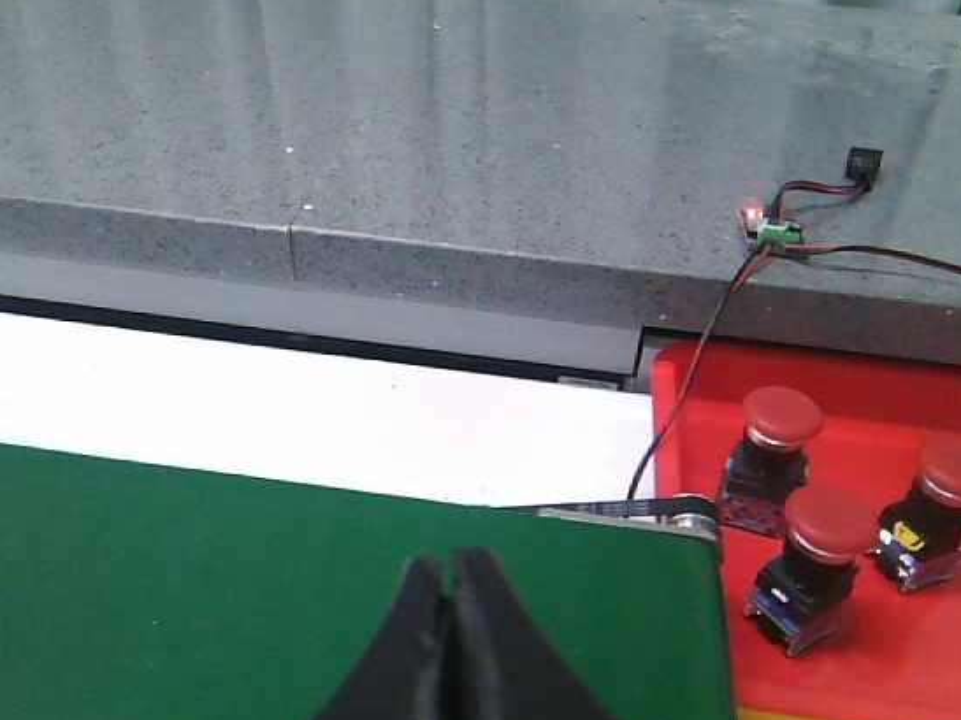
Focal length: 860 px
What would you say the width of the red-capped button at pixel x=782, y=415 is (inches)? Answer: approximately 1.4 in
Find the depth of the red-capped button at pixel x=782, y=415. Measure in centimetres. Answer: approximately 41.9 cm
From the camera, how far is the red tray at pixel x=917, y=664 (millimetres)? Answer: approximately 398 mm
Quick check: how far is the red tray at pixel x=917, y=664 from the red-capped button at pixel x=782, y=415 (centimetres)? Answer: approximately 12.7 cm
